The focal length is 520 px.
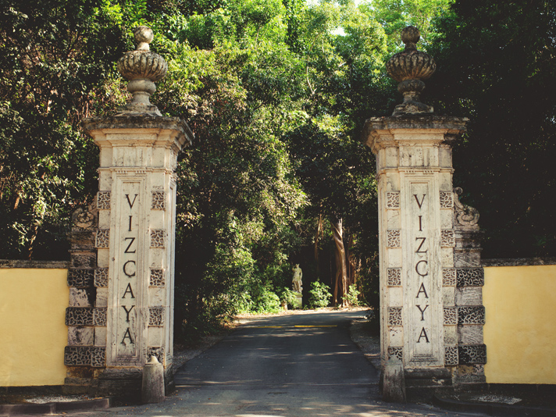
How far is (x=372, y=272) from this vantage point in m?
14.3

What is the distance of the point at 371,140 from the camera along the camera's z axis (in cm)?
748

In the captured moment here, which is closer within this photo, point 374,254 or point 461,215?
point 461,215

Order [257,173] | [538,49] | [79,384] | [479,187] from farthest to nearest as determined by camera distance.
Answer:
[257,173], [479,187], [538,49], [79,384]

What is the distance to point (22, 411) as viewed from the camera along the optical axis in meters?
5.96

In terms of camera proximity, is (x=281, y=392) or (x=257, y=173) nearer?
(x=281, y=392)

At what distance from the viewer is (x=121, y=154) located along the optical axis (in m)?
7.01

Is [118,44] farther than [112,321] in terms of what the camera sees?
Yes

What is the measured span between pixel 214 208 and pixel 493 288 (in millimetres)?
7960

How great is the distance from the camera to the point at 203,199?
43.3 ft

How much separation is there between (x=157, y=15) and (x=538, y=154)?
29.2 feet

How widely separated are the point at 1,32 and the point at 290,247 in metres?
19.3

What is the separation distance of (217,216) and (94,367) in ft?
25.2

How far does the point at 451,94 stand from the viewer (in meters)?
12.0

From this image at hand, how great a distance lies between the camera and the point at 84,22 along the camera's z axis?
10135mm

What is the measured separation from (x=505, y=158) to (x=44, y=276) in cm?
894

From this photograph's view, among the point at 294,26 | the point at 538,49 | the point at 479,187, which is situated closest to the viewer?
the point at 538,49

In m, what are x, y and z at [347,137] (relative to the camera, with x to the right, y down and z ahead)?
(1.87, -1.91, 13.85)

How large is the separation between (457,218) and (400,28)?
20.2 metres

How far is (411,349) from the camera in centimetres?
681

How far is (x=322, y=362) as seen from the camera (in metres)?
10.6

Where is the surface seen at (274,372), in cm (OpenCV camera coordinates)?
(-7, 301, 951)

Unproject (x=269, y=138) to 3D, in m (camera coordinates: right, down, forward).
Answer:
(-0.25, -1.90, 14.08)
